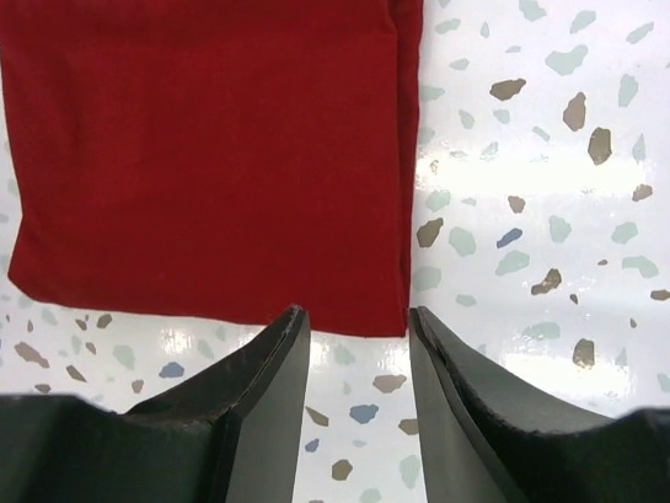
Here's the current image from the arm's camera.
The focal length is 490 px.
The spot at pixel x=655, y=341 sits 25.9cm from the camera.
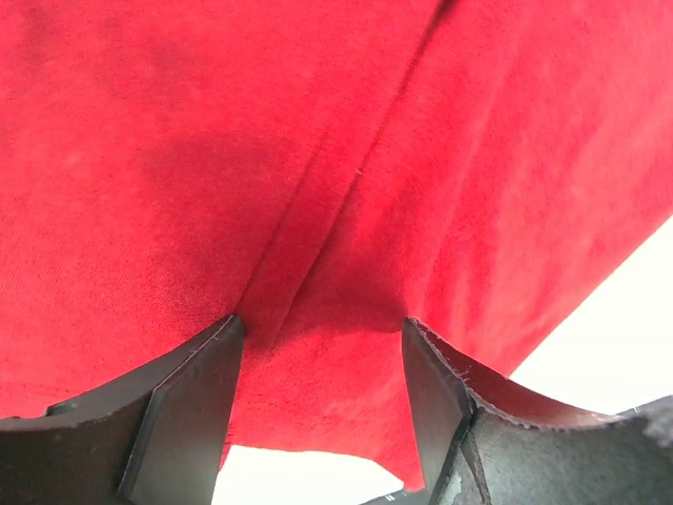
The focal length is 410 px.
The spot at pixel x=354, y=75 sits 11.4cm from the camera.
